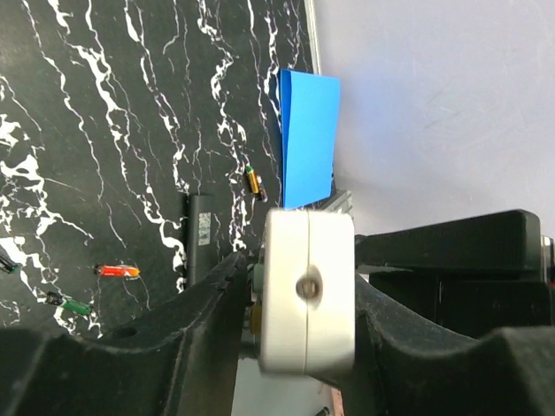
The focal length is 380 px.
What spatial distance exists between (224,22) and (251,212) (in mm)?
263

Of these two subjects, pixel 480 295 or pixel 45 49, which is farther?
pixel 45 49

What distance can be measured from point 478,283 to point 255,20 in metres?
0.50

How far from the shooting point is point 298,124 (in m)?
0.64

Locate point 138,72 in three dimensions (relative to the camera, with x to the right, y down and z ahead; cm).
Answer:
(-14.6, -14.3, 40.7)

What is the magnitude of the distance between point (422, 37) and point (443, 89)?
91 millimetres

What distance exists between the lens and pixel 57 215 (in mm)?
357

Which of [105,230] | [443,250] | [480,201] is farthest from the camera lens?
[480,201]

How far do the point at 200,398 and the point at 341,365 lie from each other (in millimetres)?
29

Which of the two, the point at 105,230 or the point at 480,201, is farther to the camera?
the point at 480,201

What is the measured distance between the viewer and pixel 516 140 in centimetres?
59.4

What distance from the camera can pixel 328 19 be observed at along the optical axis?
0.70 m

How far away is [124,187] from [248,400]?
42.2 centimetres

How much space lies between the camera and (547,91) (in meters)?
0.54

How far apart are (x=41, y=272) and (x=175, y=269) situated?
0.15 m

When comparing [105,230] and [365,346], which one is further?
[105,230]

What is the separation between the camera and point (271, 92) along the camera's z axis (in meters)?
0.59

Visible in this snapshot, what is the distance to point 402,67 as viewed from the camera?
0.66m

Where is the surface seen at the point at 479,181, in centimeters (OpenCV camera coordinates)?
(35.4, -4.6, 65.7)

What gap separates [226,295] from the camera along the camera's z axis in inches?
4.03

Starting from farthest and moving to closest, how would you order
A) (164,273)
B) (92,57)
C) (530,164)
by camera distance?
(530,164), (164,273), (92,57)

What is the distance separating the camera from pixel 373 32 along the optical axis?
0.66 metres

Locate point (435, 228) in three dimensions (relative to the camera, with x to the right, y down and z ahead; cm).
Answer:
(6.5, 0.8, 15.4)
